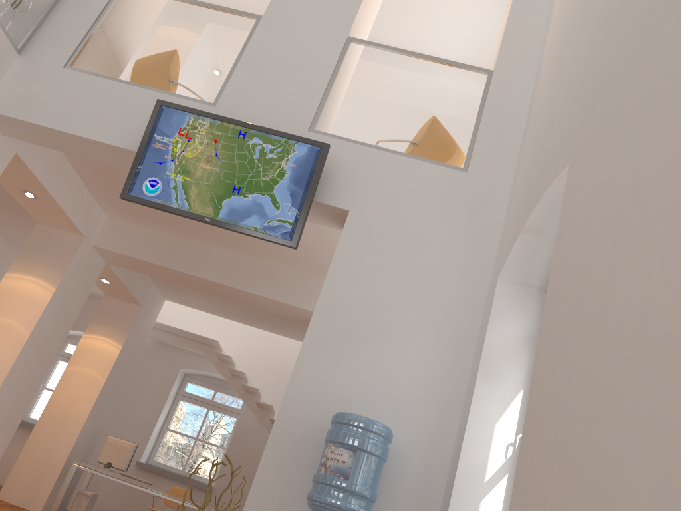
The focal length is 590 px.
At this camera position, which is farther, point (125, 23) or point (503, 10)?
point (503, 10)

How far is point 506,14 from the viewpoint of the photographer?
593 cm

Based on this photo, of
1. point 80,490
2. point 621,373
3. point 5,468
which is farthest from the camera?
point 5,468

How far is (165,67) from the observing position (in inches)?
199

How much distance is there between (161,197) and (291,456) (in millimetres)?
2088

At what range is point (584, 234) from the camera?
6.82ft

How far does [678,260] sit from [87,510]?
28.0 ft

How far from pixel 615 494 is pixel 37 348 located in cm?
659

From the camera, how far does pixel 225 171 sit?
4.37 meters

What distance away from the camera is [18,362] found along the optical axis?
626cm

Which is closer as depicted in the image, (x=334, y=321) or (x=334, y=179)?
(x=334, y=321)

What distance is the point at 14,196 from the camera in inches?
251

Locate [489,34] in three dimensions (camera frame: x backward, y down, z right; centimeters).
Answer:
(-755, -283, 190)

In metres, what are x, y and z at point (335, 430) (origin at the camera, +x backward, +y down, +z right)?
(-3.34, 0.99, -0.03)

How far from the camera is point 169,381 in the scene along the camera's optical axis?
405 inches

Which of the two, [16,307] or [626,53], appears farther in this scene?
[16,307]

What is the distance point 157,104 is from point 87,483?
243 inches

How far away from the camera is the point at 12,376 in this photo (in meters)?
6.23

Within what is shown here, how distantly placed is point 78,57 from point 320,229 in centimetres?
261

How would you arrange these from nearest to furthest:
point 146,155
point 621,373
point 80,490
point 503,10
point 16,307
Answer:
point 621,373, point 146,155, point 16,307, point 503,10, point 80,490

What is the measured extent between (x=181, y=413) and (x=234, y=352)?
2.59 m

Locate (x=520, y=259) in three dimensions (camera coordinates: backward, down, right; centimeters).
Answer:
(-366, 2, 112)

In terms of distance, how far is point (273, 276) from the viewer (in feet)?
22.5
